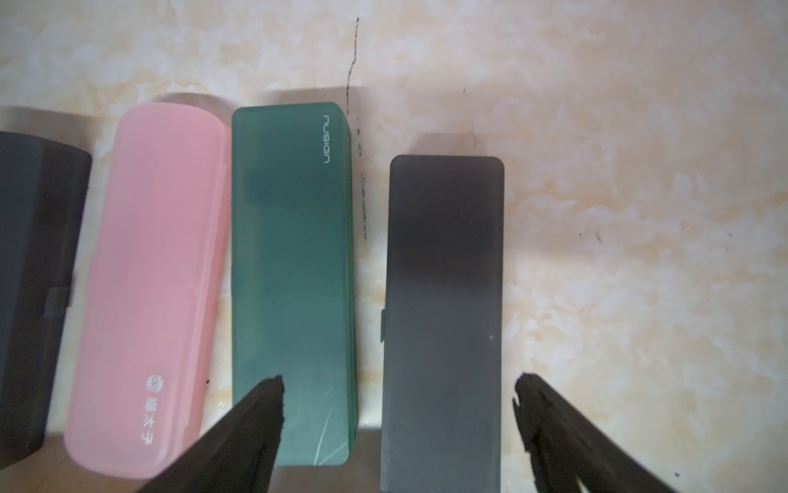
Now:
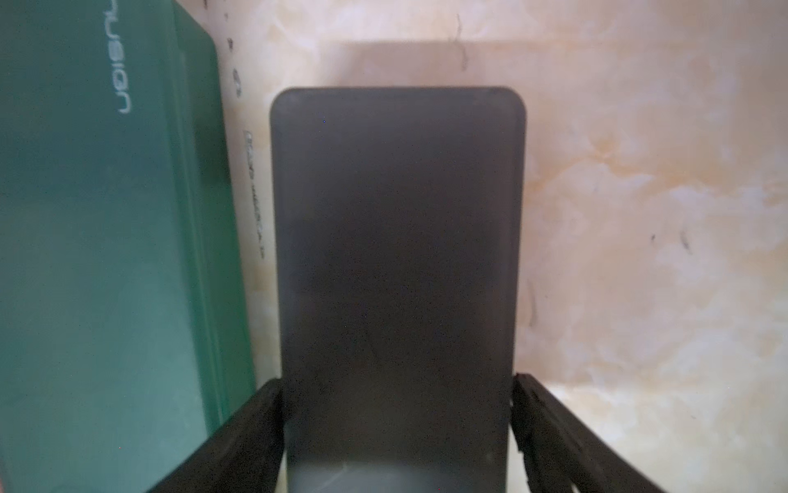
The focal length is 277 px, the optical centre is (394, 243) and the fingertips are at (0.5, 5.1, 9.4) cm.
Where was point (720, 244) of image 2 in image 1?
[618, 239]
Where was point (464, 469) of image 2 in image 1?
[478, 344]
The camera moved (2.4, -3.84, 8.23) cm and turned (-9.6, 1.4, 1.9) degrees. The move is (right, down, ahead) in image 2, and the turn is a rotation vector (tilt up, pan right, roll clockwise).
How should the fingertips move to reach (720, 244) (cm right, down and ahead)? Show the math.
Same point in image 1: (618, 239)
Lens distortion: small
Without the rotation = (618, 239) rotated by (9.6, -1.4, -1.9) degrees = (610, 185)
Parallax in x = 610 − 720 = -110 px
Pixels from centre = 610 − 394 = 216 px
Depth = (focal length × move right − pixels from centre × move ahead) ÷ parallax = (277 × 2.4 − 216 × 8.23) ÷ (-110) = (664.8 − 1777.68) ÷ (-110) = -1112.88 ÷ (-110) = 10.1 cm
Right of the camera = (x − centre x) × depth ÷ focal length = (720 − 394) × 10.1 ÷ 277 = 11.9 cm
Down from the camera = (y − centre y) × depth ÷ focal length = (244 − 243) × 10.1 ÷ 277 = 0.0 cm
Offset = (right, down, depth) − fingertips = (11.9, 0.0, 10.1) − (0.5, 5.1, 9.4) = (11.4, -5.1, 0.7) cm
If I closed now, would that point be between the fingertips? no
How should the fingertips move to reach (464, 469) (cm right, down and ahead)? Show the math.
Same point in image 1: (478, 344)
Lens distortion: small
Without the rotation = (478, 344) rotated by (9.6, -1.4, -1.9) degrees = (470, 291)
Parallax in y = 291 − 469 = -178 px
Pixels from centre = 291 − 243 = 48 px
Depth = (focal length × move down − pixels from centre × move ahead) ÷ parallax = (277 × (-3.84) − 48 × 8.23) ÷ (-178) = (-1063.68 − 395.04) ÷ (-178) = -1458.72 ÷ (-178) = 8.2 cm
Right of the camera ≈ 2.1 cm
Down from the camera ≈ 6.3 cm
Offset = (right, down, depth) − fingertips = (2.1, 6.3, 8.2) − (0.5, 5.1, 9.4) = (1.6, 1.2, -1.2) cm
If I closed now, would that point be between the fingertips? yes
